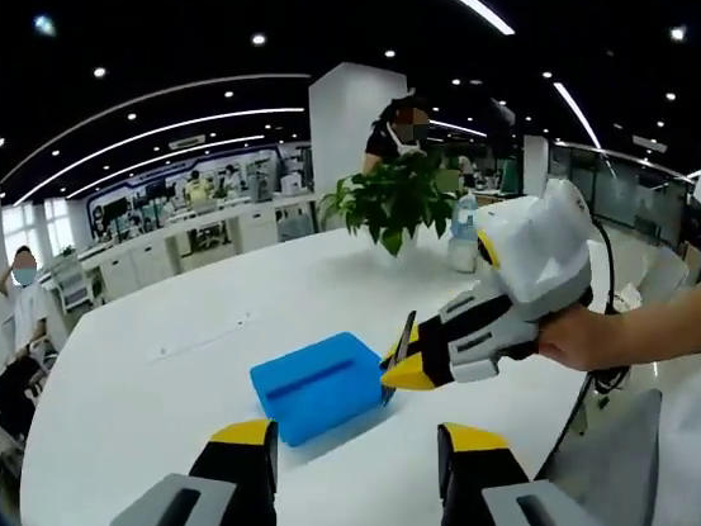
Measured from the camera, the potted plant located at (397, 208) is 0.636 m away.
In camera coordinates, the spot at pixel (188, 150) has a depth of 3.989 m.
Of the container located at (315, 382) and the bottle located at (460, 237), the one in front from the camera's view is the container.
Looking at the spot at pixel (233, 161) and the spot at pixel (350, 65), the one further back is the spot at pixel (233, 161).
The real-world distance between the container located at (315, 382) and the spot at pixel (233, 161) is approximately 5.390 m.
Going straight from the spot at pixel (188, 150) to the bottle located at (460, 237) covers 5.105 m.
